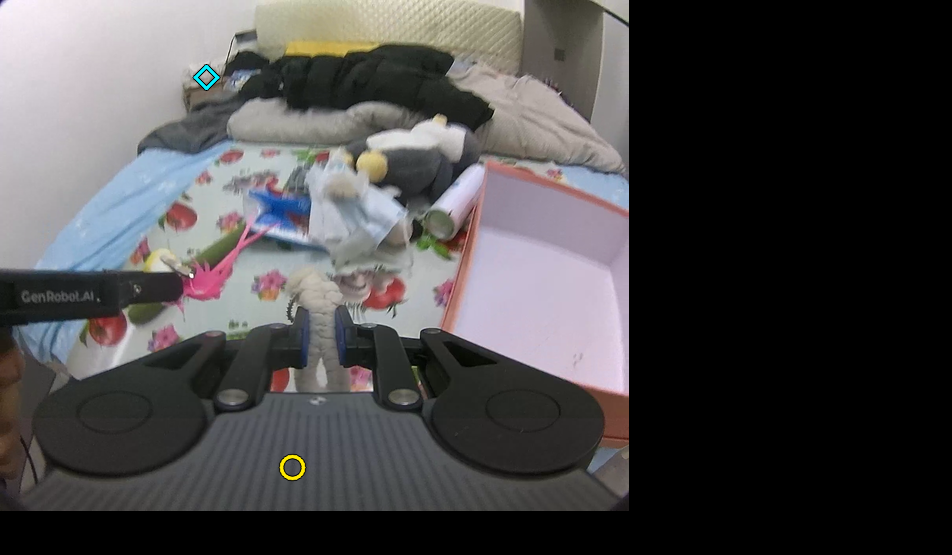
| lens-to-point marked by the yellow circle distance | 3.8 centimeters. |
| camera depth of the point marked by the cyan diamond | 160.9 centimeters. |
